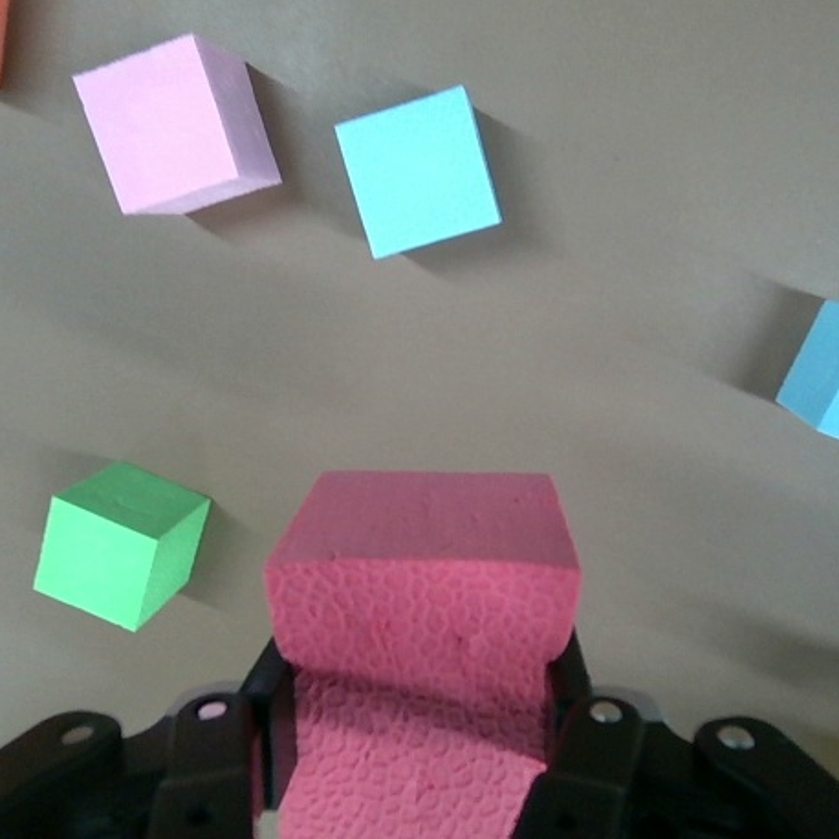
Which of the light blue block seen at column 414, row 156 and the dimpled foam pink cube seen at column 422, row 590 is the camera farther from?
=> the light blue block
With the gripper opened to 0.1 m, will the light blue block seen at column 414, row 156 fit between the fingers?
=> yes
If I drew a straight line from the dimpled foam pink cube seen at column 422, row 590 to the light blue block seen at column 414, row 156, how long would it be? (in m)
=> about 0.233 m
